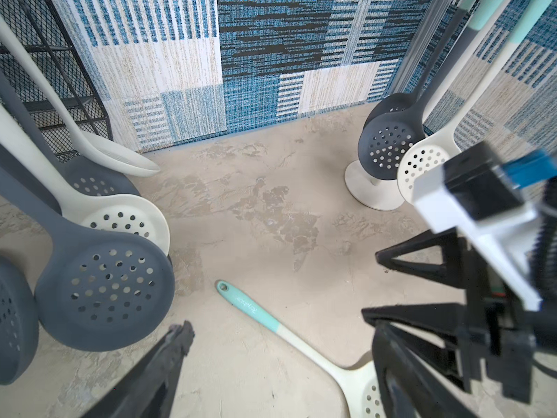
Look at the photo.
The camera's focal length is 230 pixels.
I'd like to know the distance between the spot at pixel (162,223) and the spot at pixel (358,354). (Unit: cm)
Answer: 31.7 cm
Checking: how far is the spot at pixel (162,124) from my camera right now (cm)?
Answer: 50.4 cm
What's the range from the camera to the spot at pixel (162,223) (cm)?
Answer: 27.8 cm
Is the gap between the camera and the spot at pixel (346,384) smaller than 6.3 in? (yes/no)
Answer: no
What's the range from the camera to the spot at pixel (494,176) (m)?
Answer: 0.120 m
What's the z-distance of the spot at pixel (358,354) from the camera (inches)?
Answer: 13.4 in
